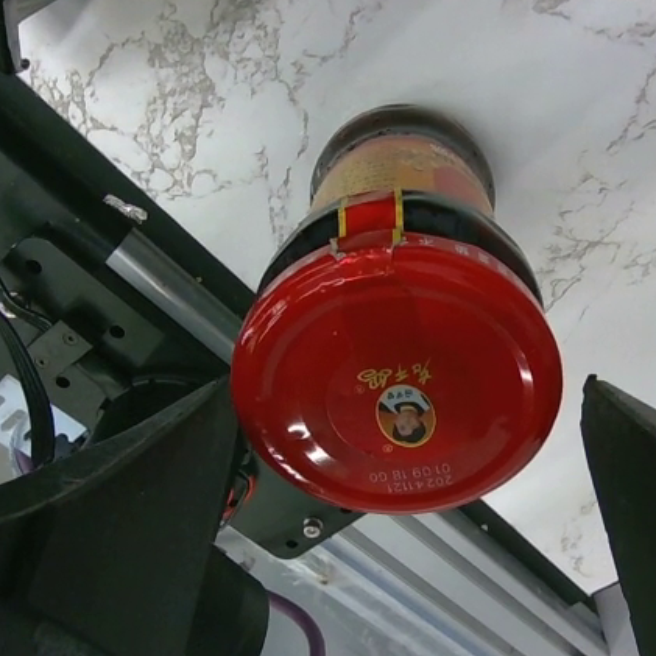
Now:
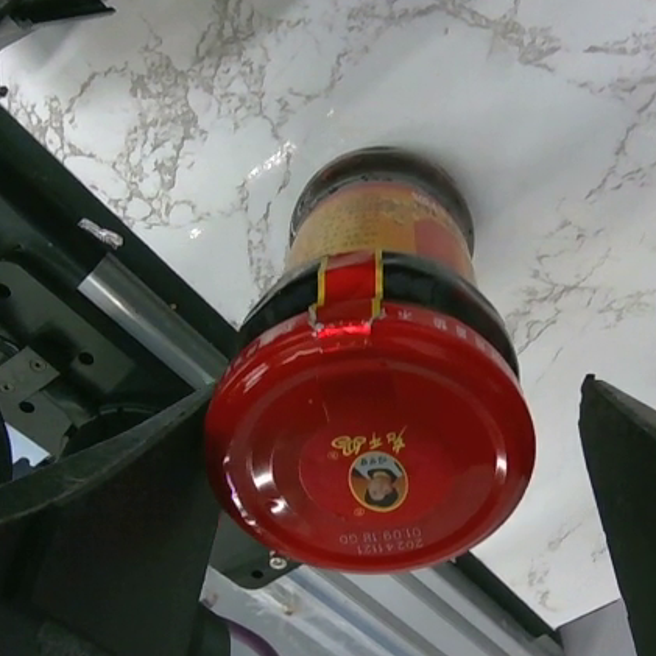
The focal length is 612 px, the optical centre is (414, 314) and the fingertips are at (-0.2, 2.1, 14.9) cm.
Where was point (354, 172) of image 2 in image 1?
[371, 128]
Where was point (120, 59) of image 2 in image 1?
[137, 29]
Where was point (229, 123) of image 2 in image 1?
[246, 89]
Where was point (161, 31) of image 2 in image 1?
out of view
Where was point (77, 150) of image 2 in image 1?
[99, 124]
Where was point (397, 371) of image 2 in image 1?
[420, 298]
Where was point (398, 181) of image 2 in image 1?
[415, 135]
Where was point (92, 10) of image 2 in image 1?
out of view
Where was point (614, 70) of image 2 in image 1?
[632, 15]
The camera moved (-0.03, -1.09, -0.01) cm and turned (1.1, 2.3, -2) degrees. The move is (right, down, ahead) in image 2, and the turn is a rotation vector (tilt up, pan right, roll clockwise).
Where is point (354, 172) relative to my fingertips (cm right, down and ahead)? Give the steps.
Same point in image 1: (371, 128)
Lens distortion: small
With the camera's turn undone = (371, 128) rotated by (-1.1, -2.3, 2) degrees = (353, 138)
Parallax in y = 138 - 172 = -34 px
Pixels from centre = 138 - 314 = -176 px
Depth = (focal length * move down - pixels from centre * move ahead) / parallax = (612 * (-1.09) - (-176) * (-0.01)) / (-34) = (-667.08 - 1.76) / (-34) = -668.84 / (-34) = 19.7 cm
Right of the camera = (x - centre x) * depth / focal length = (354 - 414) * 19.7 / 612 = -1.9 cm
Down from the camera = (y - centre y) * depth / focal length = (172 - 314) * 19.7 / 612 = -4.6 cm
Offset = (right, down, depth) - fingertips = (-1.9, -4.6, 19.7) - (-0.2, 2.1, 14.9) = (-1.7, -6.7, 4.8) cm
Between the fingers? no
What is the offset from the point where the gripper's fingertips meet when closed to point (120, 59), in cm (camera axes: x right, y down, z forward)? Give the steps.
Same point in image 1: (137, 29)
Lens distortion: small
With the camera's turn undone = (137, 29) rotated by (-1.1, -2.3, 2) degrees = (120, 28)
Parallax in y = 28 - 59 = -31 px
Pixels from centre = 28 - 314 = -286 px
Depth = (focal length * move down - pixels from centre * move ahead) / parallax = (612 * (-1.09) - (-286) * (-0.01)) / (-31) = (-667.08 - 2.86) / (-31) = -669.94 / (-31) = 21.6 cm
Right of the camera ≈ -10.5 cm
Down from the camera ≈ -9.1 cm
Offset = (right, down, depth) - fingertips = (-10.5, -9.1, 21.6) - (-0.2, 2.1, 14.9) = (-10.3, -11.2, 6.7) cm
Between the fingers? no
